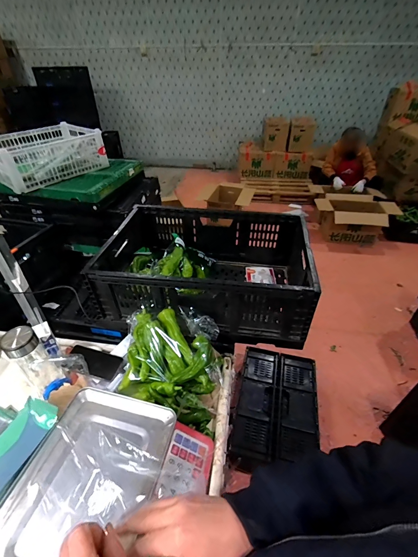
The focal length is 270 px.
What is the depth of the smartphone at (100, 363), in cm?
72.1
